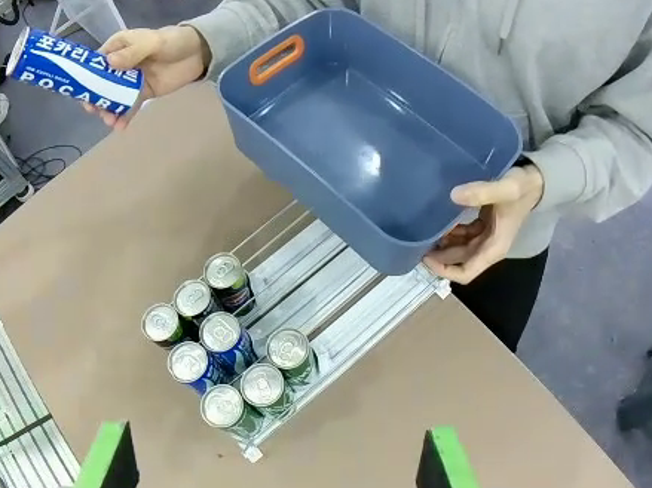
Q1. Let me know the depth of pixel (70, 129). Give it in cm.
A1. Roughly 217.6 centimeters from the viewpoint.

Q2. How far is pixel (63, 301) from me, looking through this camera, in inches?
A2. I'd estimate 32.6 inches.

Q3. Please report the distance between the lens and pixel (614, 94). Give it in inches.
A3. 19.3 inches.

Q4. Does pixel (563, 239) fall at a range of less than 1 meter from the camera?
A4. nope

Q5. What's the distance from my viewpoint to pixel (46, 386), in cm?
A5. I'd estimate 76.1 centimeters.

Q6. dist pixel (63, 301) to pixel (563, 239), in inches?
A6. Around 63.9 inches.

